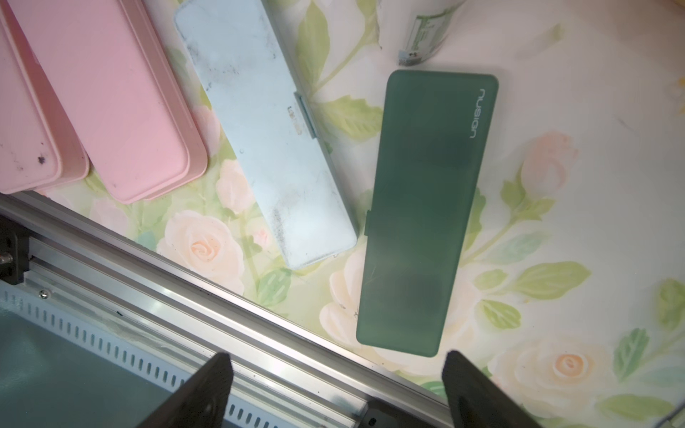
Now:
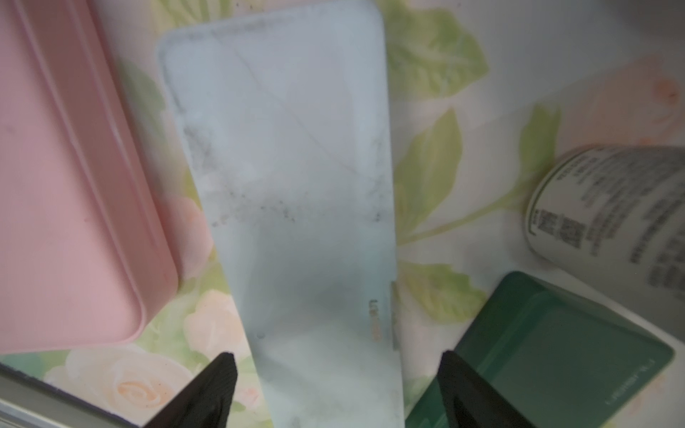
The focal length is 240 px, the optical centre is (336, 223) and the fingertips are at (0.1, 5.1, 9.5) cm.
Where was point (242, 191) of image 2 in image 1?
[213, 67]
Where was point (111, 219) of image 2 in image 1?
[169, 105]
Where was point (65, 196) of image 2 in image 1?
[150, 92]
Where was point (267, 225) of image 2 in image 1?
[228, 81]
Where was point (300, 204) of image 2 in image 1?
[238, 63]
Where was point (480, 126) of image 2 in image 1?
[330, 3]
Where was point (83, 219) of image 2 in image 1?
[157, 102]
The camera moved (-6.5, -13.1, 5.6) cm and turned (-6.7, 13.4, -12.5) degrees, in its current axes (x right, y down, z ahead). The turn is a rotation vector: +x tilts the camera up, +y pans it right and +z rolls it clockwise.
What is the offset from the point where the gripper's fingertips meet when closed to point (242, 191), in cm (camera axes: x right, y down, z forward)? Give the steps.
In image 1: (213, 67)
Lens distortion: small, but non-square pixels can throw off triangulation
Depth ~ 8.1 cm
Right of the camera = (x - centre x) * depth / focal length = (242 - 336) * 8.1 / 240 = -3.2 cm
Down from the camera = (y - centre y) * depth / focal length = (191 - 223) * 8.1 / 240 = -1.1 cm
Offset = (right, down, depth) - fingertips = (-3.2, -1.1, 8.1) - (0.1, 5.1, 9.5) = (-3.3, -6.2, -1.4) cm
Would the fingertips close on that exact spot? no
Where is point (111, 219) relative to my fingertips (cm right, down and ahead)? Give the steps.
In image 1: (169, 105)
Lens distortion: small
Without the rotation = (169, 105) rotated by (6.7, -13.4, 12.5) degrees = (92, -18)
Shift in y = -18 - 219 = -237 px
Pixels from centre = -18 - 223 = -241 px
Depth = (focal length * move down - pixels from centre * move ahead) / shift = (240 * (-13.1) - (-241) * 5.6) / (-237) = (-3144 - (-1349.6)) / (-237) = -1794.4 / (-237) = 7.6 cm
Right of the camera = (x - centre x) * depth / focal length = (111 - 336) * 7.6 / 240 = -7.1 cm
Down from the camera = (y - centre y) * depth / focal length = (219 - 223) * 7.6 / 240 = -0.1 cm
Offset = (right, down, depth) - fingertips = (-7.1, -0.1, 7.6) - (0.1, 5.1, 9.5) = (-7.2, -5.2, -1.9) cm
Would the fingertips close on that exact spot? no
